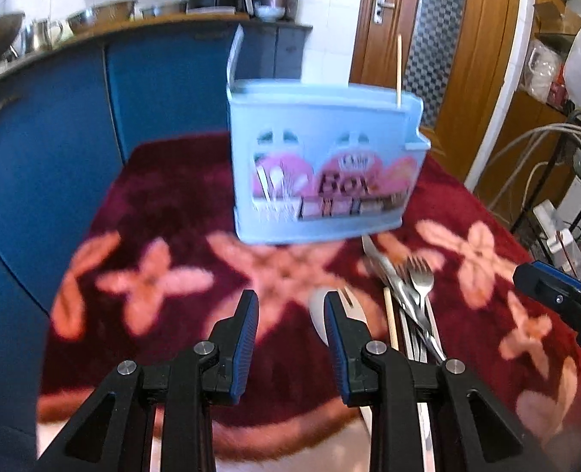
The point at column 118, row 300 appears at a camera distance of 18.5 cm.
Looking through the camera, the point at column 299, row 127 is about 18.6 cm away.
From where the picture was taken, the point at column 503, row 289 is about 21.9 cm away.
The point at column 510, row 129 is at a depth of 89.7 cm.
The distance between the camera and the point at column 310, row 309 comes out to 19.9 cm.
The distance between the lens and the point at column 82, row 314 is 16.6 cm.
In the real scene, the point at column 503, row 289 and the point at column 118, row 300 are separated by 38.4 cm, point to point.
